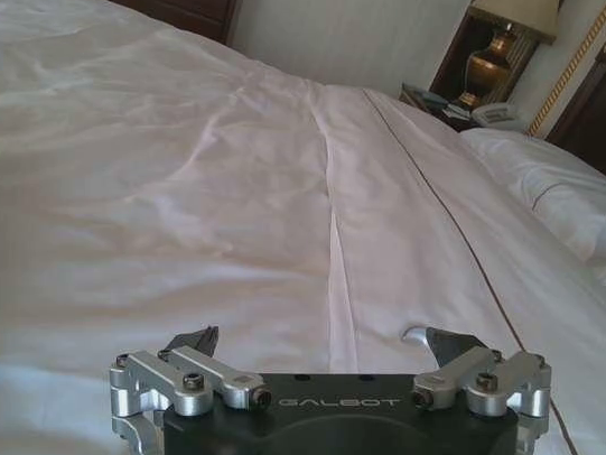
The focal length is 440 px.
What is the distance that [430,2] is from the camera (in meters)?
3.300

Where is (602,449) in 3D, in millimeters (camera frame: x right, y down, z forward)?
(250, 186, 361)

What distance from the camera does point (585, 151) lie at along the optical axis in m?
1.707

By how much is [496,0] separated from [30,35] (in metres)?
1.957

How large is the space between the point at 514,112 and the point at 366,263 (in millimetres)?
1870

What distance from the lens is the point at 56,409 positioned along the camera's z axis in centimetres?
30.0

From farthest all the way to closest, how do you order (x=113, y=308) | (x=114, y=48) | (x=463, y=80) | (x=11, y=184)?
(x=463, y=80) → (x=114, y=48) → (x=11, y=184) → (x=113, y=308)

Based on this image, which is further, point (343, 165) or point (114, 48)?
point (114, 48)

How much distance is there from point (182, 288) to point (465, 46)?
352.5 cm

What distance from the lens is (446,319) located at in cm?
45.3

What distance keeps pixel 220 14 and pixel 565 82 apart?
2.038m

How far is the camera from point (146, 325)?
37.7 cm

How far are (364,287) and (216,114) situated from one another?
0.563 m

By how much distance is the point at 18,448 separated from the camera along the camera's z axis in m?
0.277

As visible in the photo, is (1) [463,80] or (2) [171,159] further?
(1) [463,80]

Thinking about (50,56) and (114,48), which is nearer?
(50,56)

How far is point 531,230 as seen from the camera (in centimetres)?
69.5

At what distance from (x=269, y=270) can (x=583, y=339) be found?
0.352 metres

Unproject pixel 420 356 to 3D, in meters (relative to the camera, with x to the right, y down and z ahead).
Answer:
(0.110, 0.121, 0.407)

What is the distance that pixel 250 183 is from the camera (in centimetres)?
65.8

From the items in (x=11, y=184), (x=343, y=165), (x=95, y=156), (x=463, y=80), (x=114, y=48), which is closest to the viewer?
(x=11, y=184)

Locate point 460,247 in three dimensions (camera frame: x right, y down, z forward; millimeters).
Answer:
(209, 26, 581)

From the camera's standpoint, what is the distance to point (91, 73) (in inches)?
32.83
